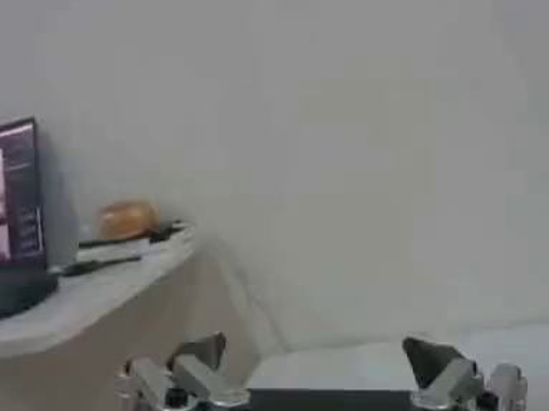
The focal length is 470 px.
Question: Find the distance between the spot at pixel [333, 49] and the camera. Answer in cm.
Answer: It's 67.0 centimetres away.

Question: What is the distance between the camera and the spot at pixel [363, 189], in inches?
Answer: I'd say 27.0 inches.

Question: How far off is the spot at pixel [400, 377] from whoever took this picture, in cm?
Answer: It's 59.3 centimetres away.

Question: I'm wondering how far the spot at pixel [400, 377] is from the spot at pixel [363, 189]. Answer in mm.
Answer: I'd say 263 millimetres.

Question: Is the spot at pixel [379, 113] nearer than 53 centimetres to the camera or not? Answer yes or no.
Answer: no

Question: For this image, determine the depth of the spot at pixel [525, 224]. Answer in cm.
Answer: 62.5 centimetres.

